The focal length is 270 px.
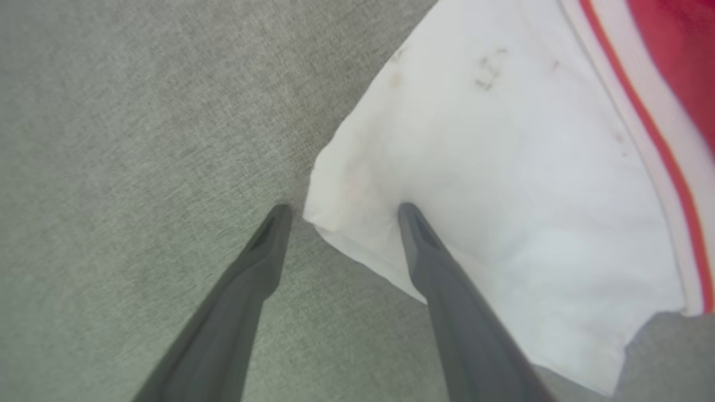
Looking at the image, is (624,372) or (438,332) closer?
(438,332)

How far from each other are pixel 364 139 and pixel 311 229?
0.037 m

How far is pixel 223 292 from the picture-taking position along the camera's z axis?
0.068 meters

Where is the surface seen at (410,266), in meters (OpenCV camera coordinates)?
(0.018, 0.024, 0.088)

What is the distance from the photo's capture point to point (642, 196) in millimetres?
91

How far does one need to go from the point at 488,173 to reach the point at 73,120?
0.531ft

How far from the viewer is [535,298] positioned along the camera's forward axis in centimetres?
9.7

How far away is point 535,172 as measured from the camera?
92 mm

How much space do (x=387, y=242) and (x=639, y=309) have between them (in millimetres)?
99

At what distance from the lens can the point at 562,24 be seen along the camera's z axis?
88 millimetres

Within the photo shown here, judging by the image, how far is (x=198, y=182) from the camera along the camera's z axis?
0.333ft

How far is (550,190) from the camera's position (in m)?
0.092

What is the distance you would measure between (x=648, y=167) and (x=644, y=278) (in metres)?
0.041

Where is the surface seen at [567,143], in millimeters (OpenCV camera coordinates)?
(72, -17, 90)

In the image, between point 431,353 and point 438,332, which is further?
point 431,353

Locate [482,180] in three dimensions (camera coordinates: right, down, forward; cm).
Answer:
(4.4, -0.4, 9.4)

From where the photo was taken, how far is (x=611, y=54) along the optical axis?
8.8 cm

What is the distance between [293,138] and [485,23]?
3.00 inches

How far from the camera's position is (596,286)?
3.77 inches

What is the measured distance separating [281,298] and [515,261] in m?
0.087

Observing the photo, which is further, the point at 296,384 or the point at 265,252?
the point at 296,384
